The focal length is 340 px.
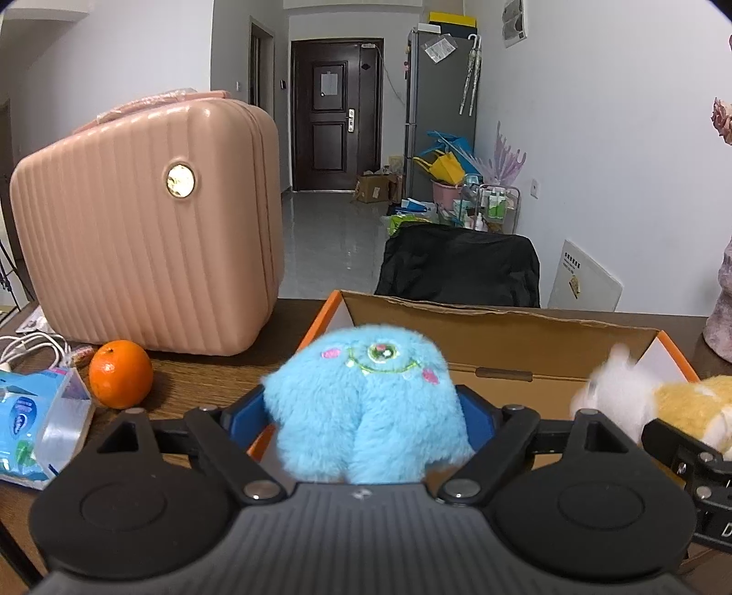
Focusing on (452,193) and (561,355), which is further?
(452,193)

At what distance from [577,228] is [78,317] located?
147.5 cm

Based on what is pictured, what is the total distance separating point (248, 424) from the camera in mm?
112

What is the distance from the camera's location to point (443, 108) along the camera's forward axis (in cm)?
235.1

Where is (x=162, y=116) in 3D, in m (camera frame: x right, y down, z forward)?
(-0.148, -0.139, 0.190)

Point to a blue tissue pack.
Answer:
(32, 426)

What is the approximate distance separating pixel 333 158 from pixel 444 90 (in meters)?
2.215

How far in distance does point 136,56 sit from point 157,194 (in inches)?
112.33

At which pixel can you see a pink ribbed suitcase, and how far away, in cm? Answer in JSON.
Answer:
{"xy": [147, 229], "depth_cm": 23.3}

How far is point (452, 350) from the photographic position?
0.999 ft

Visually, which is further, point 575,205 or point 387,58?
point 387,58

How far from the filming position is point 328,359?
13.5cm

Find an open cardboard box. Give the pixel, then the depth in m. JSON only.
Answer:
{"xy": [503, 334], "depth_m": 0.285}

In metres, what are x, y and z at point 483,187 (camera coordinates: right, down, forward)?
(0.641, -0.633, 1.677)

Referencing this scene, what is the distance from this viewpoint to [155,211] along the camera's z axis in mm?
226

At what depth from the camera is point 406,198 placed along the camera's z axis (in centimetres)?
280.0

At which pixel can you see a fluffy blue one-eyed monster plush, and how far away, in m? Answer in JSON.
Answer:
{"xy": [368, 403], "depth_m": 0.120}

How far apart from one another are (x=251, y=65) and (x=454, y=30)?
6.388 ft

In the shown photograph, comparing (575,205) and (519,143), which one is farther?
(519,143)

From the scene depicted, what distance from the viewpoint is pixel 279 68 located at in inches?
129.14

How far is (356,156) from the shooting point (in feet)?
13.760

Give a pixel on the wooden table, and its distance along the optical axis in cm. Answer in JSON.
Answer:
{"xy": [206, 366], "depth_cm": 30.5}
